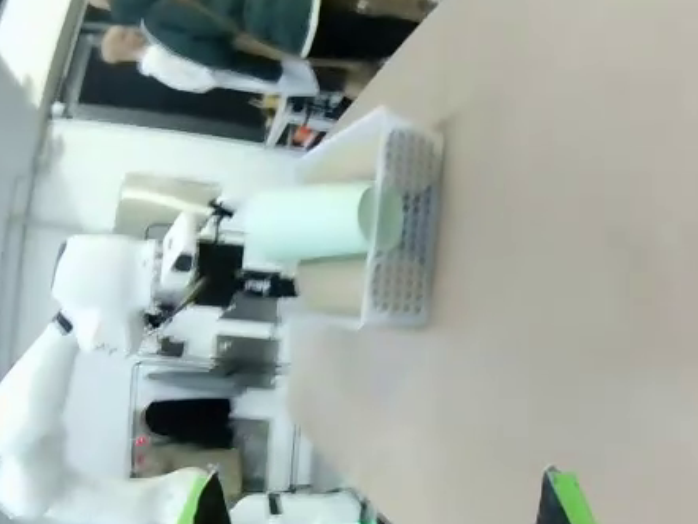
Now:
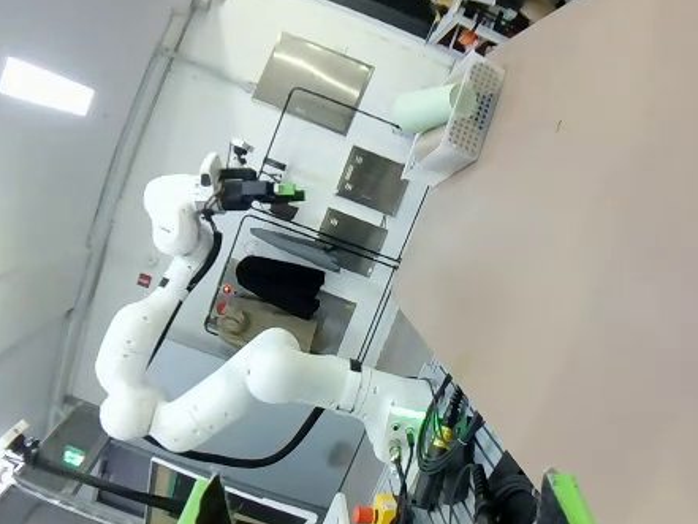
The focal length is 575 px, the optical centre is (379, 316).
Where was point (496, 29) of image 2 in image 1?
[326, 118]
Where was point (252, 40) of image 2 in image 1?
[98, 187]
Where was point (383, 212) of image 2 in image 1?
[271, 322]
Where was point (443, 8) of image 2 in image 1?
[272, 110]
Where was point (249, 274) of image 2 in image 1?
[158, 419]
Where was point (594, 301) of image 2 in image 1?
[470, 395]
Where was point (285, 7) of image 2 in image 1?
[122, 145]
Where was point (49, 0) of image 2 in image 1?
out of view
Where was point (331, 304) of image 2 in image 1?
[246, 427]
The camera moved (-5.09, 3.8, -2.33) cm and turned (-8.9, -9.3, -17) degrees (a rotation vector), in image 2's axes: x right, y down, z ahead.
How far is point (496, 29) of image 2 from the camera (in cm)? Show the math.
Match in image 1: (326, 118)
Lens distortion: too large to triangulate
Depth: about 286.0 cm
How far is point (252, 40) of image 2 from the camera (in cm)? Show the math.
Match in image 1: (98, 187)
Lens distortion: too large to triangulate
Depth: about 372.3 cm
